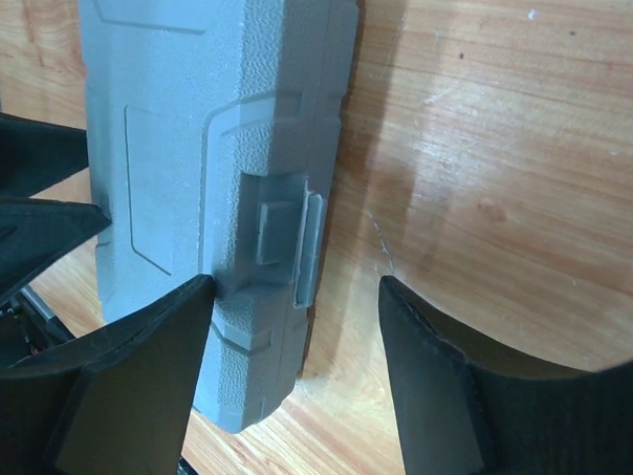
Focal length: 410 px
The distance from the surface at [322, 368] to the surface at [296, 324] is 0.037 metres.
The surface at [345, 9] has a depth from the camera of 0.130 metres.
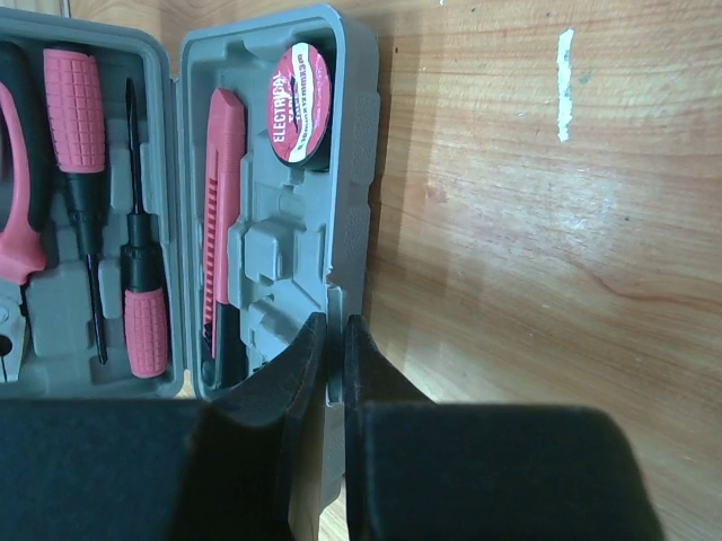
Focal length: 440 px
The distance from the surface at [264, 72] to the surface at [212, 78] is 0.035 metres.
The surface at [701, 352] has a depth from the camera of 0.096 metres.
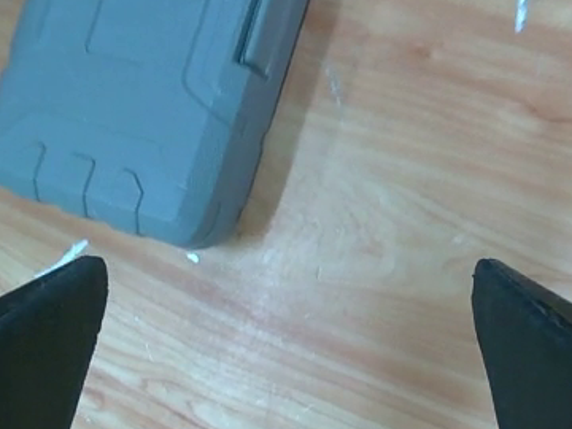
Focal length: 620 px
The distance from the surface at [502, 366] to the surface at [99, 426] is 0.228 metres.
The surface at [502, 366] has a depth from the camera of 0.127 metres.
